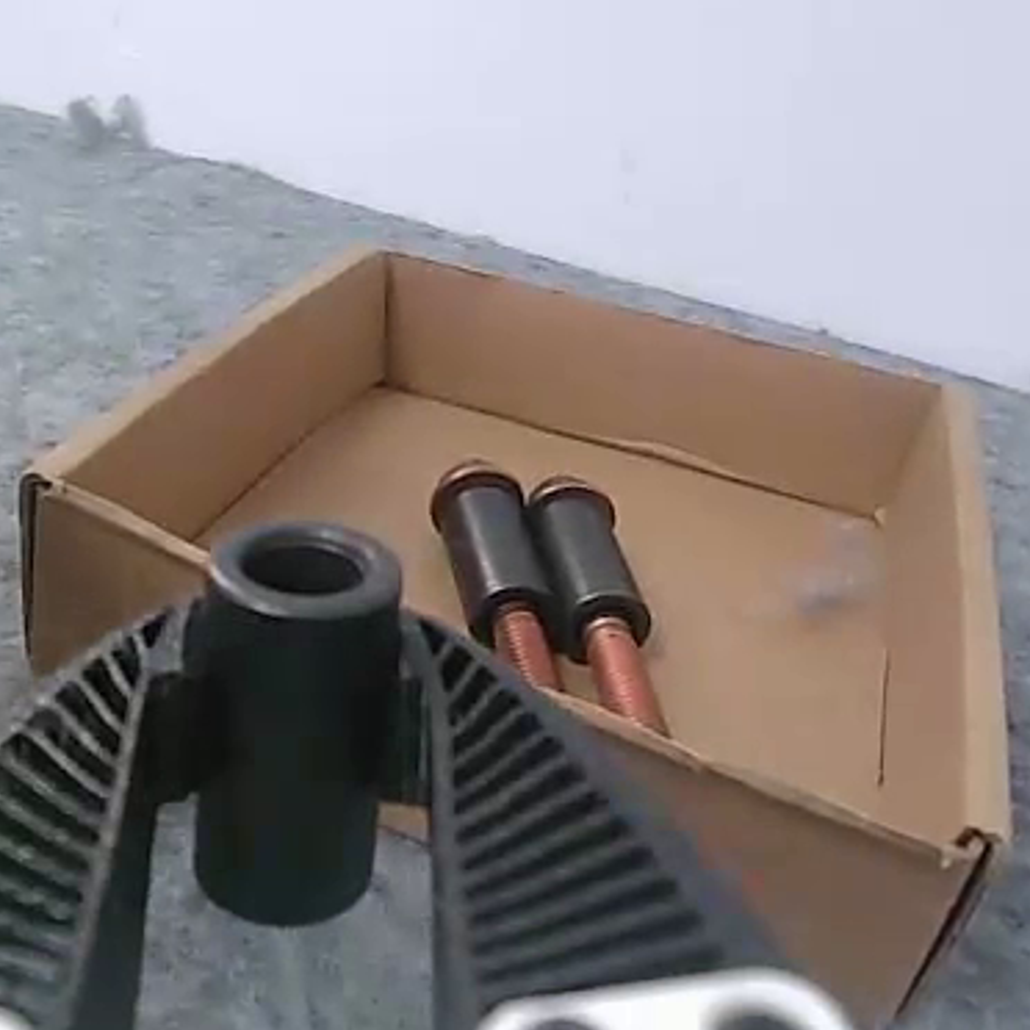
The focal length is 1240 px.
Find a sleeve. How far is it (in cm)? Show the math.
Location: (294, 715)
Edge pixels: (301, 521), (301, 923)
Apparent span = 923 - 521 = 402 px
Real span: about 3.9 cm
Depth = focal length * real span / apparent span = 1240 * 3.9 / 402 = 12.0 cm
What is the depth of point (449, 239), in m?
0.473
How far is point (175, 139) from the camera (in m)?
0.529
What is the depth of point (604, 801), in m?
0.094
